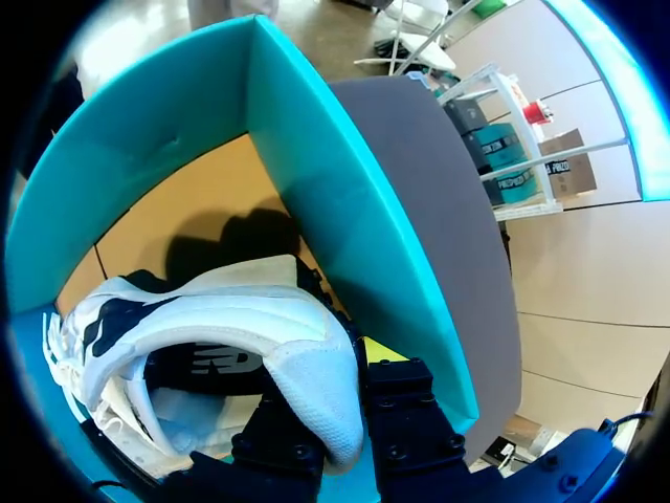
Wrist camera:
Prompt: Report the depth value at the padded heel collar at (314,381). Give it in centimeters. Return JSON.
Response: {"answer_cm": 6.2}

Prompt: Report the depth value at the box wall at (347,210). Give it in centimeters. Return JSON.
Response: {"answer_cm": 10.5}

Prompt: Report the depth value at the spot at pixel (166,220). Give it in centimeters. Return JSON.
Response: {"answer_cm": 14.9}

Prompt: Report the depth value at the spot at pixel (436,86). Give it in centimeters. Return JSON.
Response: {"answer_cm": 104.8}

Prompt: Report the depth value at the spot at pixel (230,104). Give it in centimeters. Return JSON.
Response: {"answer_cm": 12.1}

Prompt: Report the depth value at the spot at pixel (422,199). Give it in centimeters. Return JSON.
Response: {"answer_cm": 26.7}

